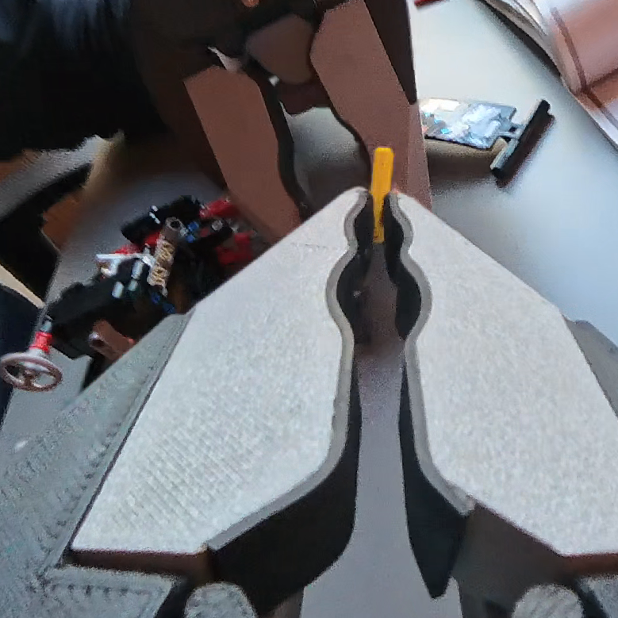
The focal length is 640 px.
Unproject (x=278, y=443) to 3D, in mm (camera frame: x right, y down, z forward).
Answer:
(-3, 16, 78)

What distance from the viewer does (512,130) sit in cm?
25.0

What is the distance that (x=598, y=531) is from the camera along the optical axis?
66 mm

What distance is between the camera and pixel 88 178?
1.724 ft

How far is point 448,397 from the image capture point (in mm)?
82

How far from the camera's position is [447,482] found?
7.2 cm

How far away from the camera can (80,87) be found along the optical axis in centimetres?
44.2

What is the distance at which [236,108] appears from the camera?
22.2cm

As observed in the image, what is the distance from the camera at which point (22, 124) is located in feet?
1.512

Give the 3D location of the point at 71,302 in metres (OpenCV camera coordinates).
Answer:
(-0.097, -0.004, 0.280)

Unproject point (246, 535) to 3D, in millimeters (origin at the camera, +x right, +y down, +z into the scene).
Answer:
(-6, 23, 69)

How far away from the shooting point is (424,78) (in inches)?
12.86
